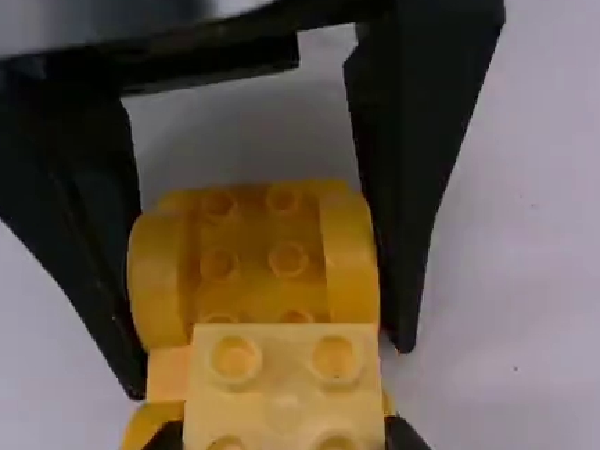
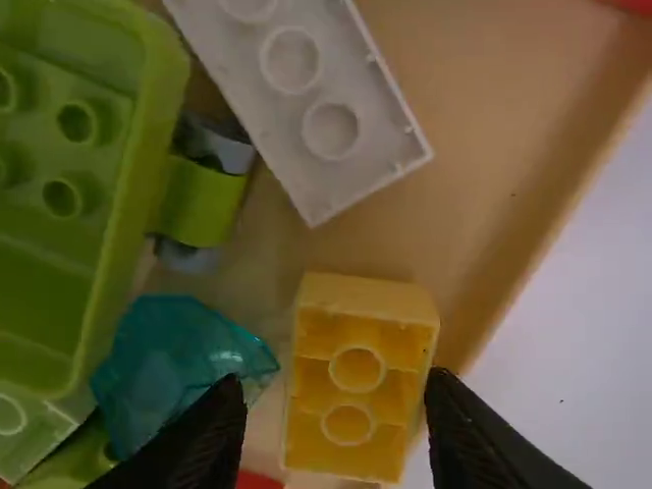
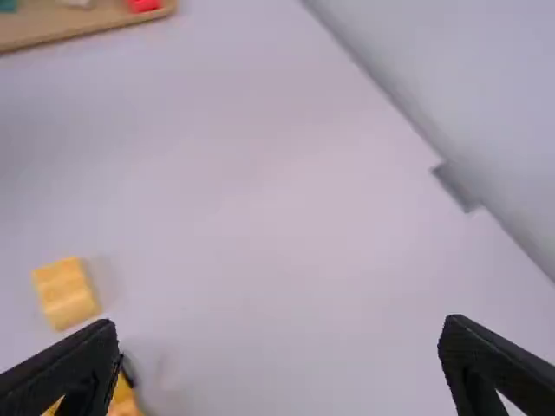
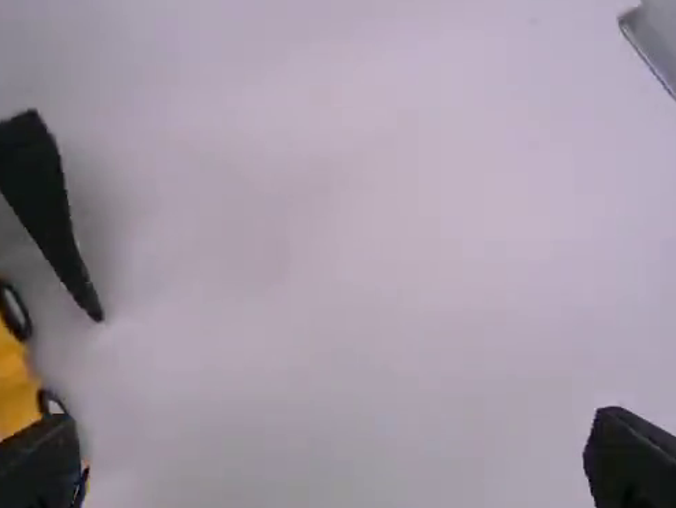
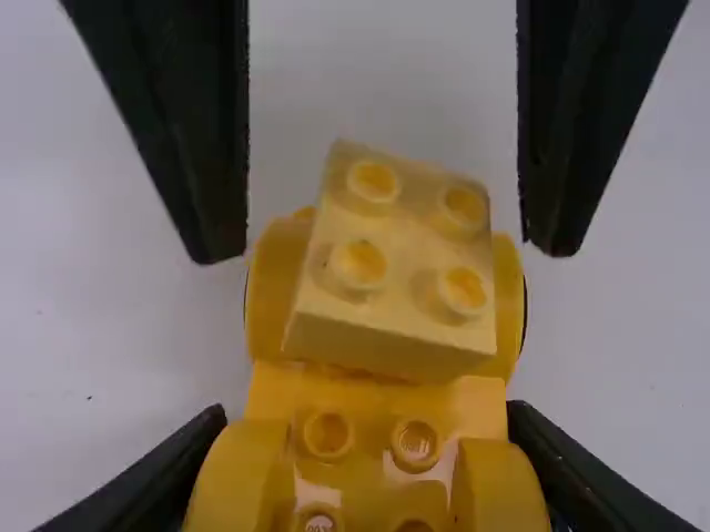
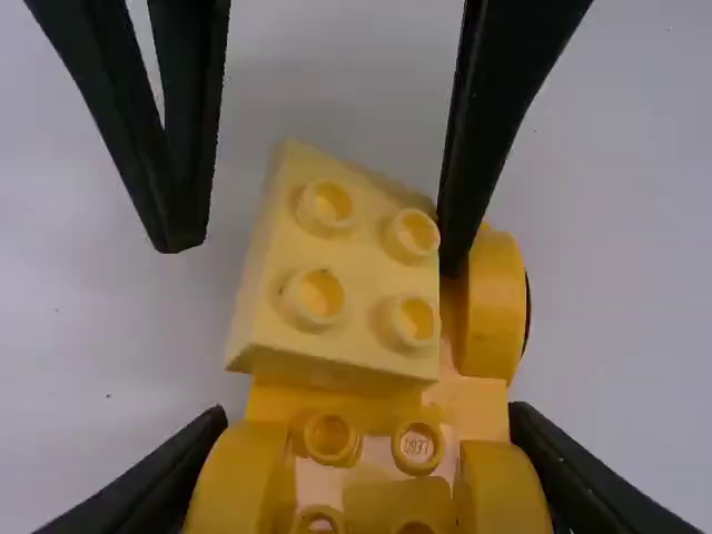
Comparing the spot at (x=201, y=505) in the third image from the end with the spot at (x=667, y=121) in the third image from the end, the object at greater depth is the spot at (x=667, y=121) in the third image from the end.
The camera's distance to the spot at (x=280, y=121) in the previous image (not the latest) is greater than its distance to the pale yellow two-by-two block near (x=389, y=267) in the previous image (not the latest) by eighty-seven millimetres.
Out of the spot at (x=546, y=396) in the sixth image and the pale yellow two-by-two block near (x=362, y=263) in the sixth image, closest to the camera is the pale yellow two-by-two block near (x=362, y=263) in the sixth image.
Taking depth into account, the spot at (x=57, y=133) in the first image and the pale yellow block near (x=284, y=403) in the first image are sixty-two millimetres apart.
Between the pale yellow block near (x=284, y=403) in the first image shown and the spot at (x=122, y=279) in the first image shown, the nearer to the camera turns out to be the pale yellow block near (x=284, y=403) in the first image shown.
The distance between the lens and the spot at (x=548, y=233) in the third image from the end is two hundred eighty-four millimetres.
